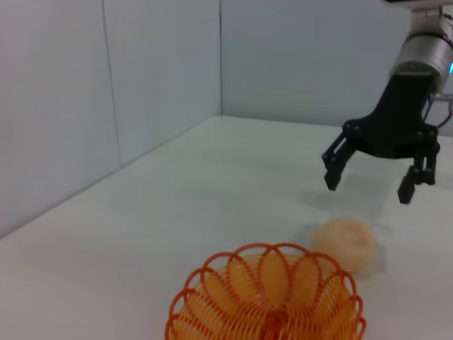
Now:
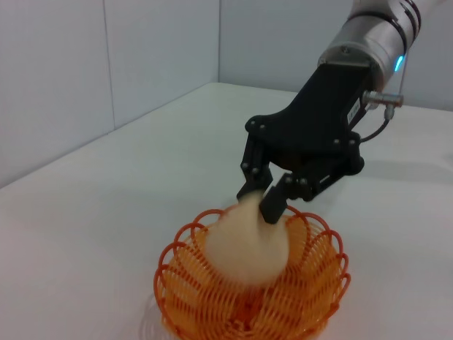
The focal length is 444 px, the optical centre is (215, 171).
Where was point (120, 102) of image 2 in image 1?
[125, 141]
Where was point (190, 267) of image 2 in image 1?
[201, 314]
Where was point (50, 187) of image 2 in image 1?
[57, 231]
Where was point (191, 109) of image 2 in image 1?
[195, 144]
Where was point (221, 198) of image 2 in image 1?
[229, 237]
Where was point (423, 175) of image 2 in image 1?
[432, 205]
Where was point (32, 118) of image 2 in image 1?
[39, 162]
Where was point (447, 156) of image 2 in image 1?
out of view
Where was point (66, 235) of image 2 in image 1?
[75, 282]
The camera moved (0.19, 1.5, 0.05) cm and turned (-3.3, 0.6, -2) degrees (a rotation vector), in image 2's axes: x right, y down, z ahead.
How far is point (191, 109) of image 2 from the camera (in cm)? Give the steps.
In image 1: (195, 144)
Lens distortion: small
With the camera's turn undone = (195, 144) rotated by (3.3, -0.6, 2) degrees = (192, 117)
Disparity in y = 117 - 109 = 8 px, too small to triangulate
Estimated depth ≈ 81.1 cm
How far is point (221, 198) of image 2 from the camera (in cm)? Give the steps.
In image 1: (229, 237)
Lens distortion: small
With the camera's turn undone = (229, 237) rotated by (3.3, -0.6, 2) degrees = (222, 211)
Disparity in y = 211 - 198 = 13 px
Pixels from centre = 211 - 171 = 40 px
Depth = (focal length * move down - pixels from centre * move ahead) / disparity = (444 * 1.5 - 40 * 0.05) / 13 = (666 - 2) / 13 = 664 / 13 = 51.1 cm
